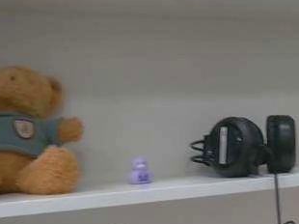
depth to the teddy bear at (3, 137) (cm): 60.0
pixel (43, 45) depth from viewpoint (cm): 74.8
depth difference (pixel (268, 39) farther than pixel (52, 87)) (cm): 12.0
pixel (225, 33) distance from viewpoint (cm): 81.2
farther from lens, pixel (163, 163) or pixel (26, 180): pixel (163, 163)
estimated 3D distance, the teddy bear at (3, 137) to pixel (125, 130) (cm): 23.5
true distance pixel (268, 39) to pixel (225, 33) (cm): 10.3
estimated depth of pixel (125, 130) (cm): 75.7
